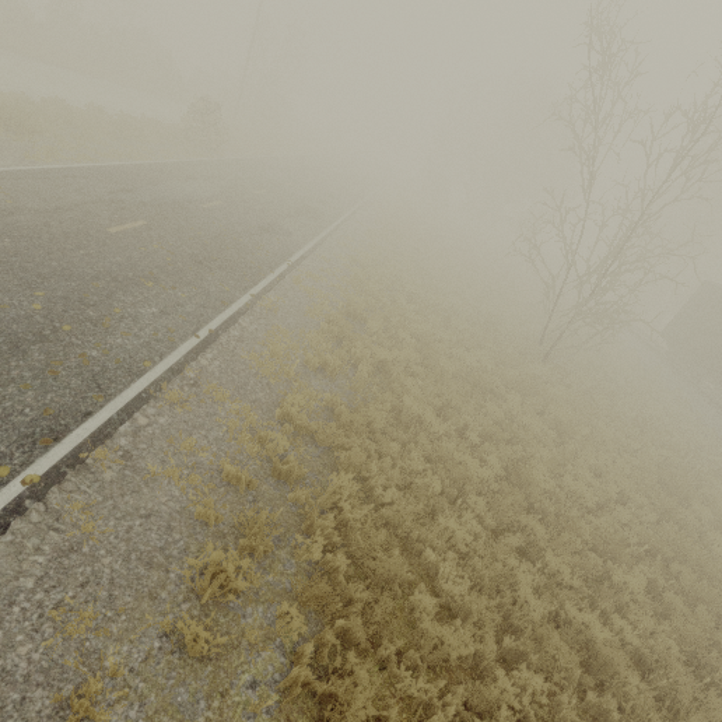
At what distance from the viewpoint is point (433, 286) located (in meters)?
19.8

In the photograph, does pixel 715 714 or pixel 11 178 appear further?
pixel 11 178

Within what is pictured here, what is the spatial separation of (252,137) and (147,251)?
1130 inches

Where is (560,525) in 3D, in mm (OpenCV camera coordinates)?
(3777, 3108, 8738)

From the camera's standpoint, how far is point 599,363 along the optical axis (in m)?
20.6

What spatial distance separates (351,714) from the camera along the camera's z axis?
4544mm

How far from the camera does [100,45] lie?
3209 cm

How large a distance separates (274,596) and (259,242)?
11.8 metres

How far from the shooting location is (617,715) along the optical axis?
19.6 feet

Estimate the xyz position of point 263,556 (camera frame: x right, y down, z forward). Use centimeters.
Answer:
(-125, 248, 577)

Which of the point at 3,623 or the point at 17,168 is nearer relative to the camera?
the point at 3,623

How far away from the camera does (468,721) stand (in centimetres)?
516

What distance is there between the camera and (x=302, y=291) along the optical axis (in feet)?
43.9

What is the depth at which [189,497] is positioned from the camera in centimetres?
593

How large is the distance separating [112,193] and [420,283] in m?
11.7

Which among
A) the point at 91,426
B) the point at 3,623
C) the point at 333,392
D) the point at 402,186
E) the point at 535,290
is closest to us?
the point at 3,623

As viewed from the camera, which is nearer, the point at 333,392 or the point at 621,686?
the point at 621,686

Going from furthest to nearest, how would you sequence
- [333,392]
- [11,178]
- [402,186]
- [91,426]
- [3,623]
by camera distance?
[402,186] > [11,178] > [333,392] > [91,426] > [3,623]

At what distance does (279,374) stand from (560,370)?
11.8 meters

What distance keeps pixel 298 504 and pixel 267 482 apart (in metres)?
0.57

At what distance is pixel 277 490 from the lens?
674 cm

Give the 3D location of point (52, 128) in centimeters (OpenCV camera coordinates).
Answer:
(-1114, -842, 1555)

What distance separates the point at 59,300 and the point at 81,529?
457 centimetres
